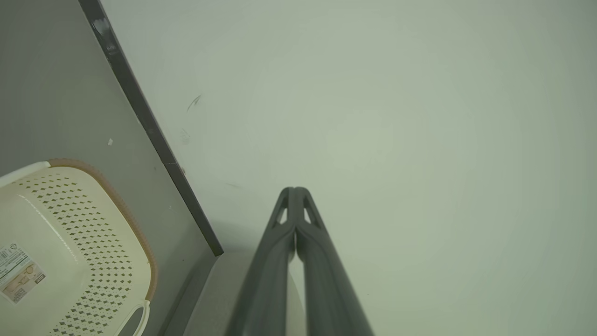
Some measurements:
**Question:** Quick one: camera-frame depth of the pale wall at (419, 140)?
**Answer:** approx. 54.0 cm

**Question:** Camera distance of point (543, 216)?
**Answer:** approx. 59.4 cm

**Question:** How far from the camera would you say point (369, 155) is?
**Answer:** approx. 58.1 cm

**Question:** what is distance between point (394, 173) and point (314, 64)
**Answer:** approx. 34.0 cm

